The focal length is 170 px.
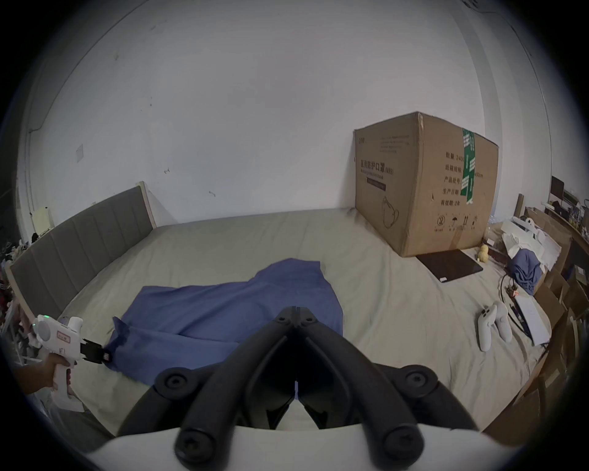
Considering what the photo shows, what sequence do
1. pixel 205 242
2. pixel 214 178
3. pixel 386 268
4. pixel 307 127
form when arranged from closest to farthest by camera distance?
pixel 386 268 → pixel 205 242 → pixel 307 127 → pixel 214 178

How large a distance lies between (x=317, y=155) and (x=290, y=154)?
158mm

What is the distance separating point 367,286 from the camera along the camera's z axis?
43.8cm

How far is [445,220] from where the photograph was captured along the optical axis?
477 mm

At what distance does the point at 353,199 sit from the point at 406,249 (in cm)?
61.5

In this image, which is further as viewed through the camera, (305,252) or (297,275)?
(305,252)

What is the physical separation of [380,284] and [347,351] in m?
0.443

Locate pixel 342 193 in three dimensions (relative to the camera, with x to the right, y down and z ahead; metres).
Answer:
(0.309, -0.271, 1.064)

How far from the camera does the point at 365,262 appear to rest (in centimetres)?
53.8

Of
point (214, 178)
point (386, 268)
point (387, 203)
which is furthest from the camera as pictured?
point (214, 178)

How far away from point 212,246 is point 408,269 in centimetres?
77.3

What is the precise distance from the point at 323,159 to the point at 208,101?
81.4cm

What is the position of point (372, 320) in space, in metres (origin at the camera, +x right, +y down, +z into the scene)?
(0.176, 0.190, 0.338)

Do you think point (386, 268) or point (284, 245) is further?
point (284, 245)

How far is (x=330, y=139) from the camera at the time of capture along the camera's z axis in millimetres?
913

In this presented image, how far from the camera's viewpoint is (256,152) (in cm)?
93.9

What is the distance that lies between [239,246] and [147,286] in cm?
41.0

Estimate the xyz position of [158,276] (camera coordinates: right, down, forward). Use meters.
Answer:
(-0.521, 0.154, 0.526)

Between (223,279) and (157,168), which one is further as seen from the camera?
(157,168)

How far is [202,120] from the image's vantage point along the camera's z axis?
826 mm

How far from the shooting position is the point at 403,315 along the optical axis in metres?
0.330

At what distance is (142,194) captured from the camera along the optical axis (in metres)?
0.947

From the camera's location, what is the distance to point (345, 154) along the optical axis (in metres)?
0.955
